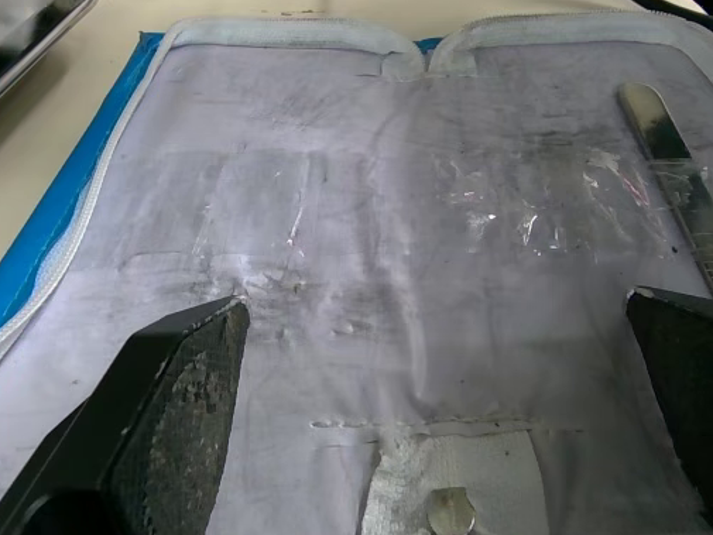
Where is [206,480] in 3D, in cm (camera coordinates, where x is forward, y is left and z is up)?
(7.8, 2.0, -2.9)

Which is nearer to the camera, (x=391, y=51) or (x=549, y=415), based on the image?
(x=549, y=415)

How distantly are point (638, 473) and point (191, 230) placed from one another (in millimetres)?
105

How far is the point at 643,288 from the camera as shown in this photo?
0.10 metres

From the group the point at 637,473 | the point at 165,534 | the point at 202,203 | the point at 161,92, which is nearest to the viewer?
the point at 165,534

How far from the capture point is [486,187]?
13.4 cm

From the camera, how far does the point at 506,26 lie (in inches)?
7.04

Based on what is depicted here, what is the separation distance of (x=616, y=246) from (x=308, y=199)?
0.07 meters

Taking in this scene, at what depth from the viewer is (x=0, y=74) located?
165mm

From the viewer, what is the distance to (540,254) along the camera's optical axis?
0.12 m

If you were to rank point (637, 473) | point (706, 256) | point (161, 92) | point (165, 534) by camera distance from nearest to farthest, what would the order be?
point (165, 534) < point (637, 473) < point (706, 256) < point (161, 92)

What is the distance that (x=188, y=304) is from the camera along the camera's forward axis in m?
0.12

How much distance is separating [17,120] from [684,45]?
21.4cm

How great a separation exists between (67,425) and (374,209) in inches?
3.30

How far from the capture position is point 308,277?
12.2 cm

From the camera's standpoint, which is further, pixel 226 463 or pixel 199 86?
pixel 199 86

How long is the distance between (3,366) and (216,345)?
55mm

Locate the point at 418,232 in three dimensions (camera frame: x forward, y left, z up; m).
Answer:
(0.127, -0.014, 0.008)

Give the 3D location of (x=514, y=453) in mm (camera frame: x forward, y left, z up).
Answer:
(92, -26, -31)

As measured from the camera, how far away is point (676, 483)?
0.279ft

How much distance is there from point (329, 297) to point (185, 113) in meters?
0.08

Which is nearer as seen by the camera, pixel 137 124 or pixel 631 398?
pixel 631 398

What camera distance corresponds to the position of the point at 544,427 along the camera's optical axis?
9.4cm
